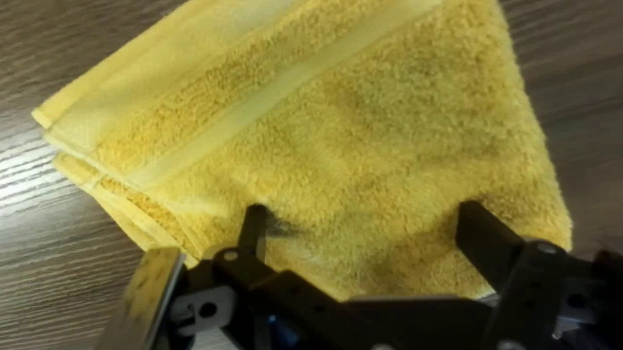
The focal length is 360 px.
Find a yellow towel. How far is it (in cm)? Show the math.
Location: (336, 126)
Edges: (58, 149), (546, 149)
Size in pixels = 546 − 58 = 488 px
True size ≈ 20.3 cm
Distance from the camera = focal length × true size ÷ size in pixels = 360 × 20.3 ÷ 488 = 15.0 cm
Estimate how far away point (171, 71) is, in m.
0.14
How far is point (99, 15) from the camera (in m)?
0.13
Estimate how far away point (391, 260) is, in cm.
17.2
